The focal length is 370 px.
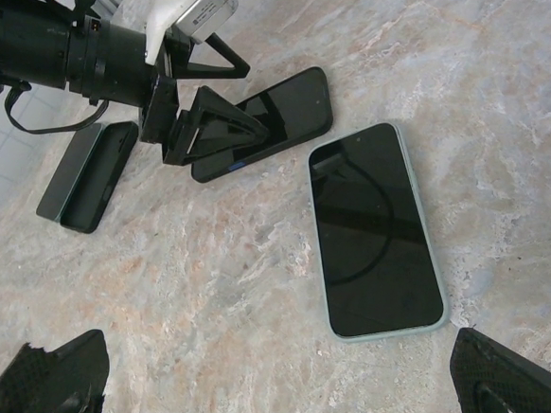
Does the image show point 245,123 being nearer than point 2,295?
Yes

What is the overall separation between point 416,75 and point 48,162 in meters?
0.544

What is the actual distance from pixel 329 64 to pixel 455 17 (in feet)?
0.352

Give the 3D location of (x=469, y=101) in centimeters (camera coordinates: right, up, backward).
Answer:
(13.6, 7.3, -26.0)

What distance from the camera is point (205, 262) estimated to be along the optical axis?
1.058 feet

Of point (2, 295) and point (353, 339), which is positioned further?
point (2, 295)

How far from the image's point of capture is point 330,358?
23.5cm

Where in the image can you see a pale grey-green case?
[375,230]

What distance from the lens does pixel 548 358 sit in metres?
0.182

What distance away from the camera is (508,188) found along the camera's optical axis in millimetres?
224

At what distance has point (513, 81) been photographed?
0.821 feet

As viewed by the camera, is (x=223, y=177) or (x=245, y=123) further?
(x=223, y=177)

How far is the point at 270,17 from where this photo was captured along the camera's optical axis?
0.428 meters

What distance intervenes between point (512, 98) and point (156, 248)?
319mm

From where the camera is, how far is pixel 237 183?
0.343 metres

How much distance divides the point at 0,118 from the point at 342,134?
25.08 inches

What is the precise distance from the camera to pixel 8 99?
0.915ft

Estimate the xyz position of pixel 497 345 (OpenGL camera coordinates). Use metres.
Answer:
(0.048, -0.030, -0.079)
